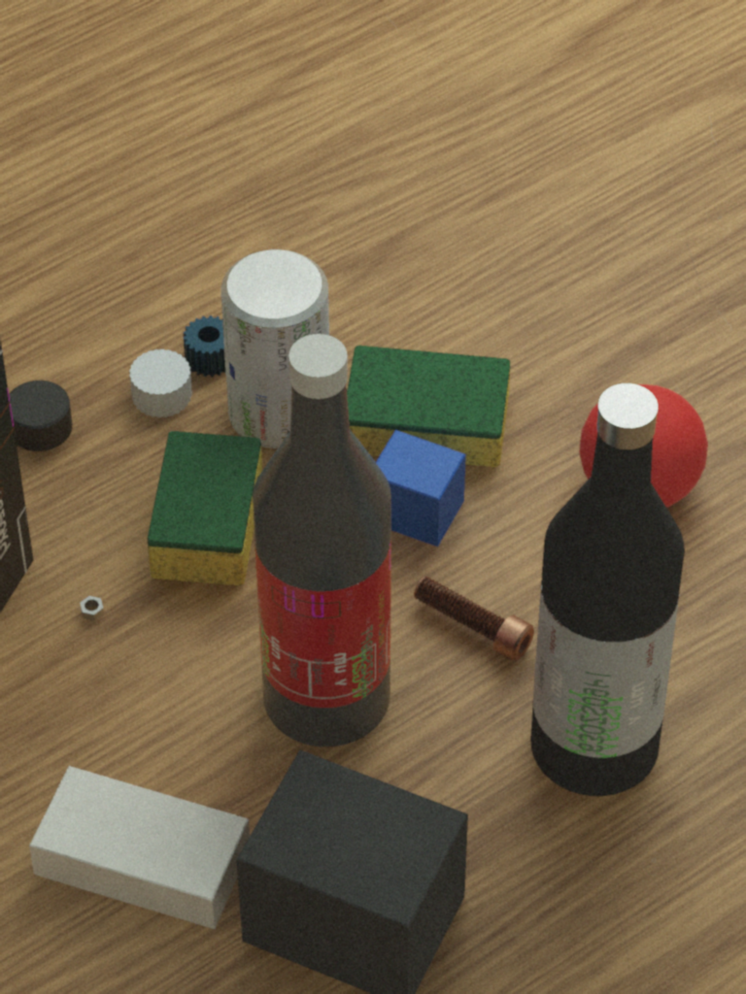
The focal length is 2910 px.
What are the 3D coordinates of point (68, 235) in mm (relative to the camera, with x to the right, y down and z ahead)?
(-208, -178, 1981)

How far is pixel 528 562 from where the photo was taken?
179.9cm

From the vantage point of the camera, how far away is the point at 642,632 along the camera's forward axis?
5.156 ft

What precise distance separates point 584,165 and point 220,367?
0.31m

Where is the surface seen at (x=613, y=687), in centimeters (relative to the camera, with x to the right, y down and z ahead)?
(13.3, 10.5, 160.5)

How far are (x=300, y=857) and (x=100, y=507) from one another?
35.2cm

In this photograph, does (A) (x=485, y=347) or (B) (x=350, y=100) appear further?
(B) (x=350, y=100)

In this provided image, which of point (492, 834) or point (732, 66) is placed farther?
point (732, 66)

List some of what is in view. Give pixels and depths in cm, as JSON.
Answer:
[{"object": "box", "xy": [140, 846], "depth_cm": 163.0}, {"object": "can", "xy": [265, 334], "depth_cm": 177.0}]

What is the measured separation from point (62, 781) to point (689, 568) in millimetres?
414

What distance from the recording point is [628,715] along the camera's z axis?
5.349ft

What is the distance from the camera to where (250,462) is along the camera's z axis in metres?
1.80

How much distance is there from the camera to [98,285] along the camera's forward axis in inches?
76.78

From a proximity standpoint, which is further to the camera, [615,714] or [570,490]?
[570,490]

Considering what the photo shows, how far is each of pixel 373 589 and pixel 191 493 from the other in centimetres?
21.1

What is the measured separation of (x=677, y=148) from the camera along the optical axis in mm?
2034

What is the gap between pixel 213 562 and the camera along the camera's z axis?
1770 millimetres

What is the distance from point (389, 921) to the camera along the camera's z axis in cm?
153.8
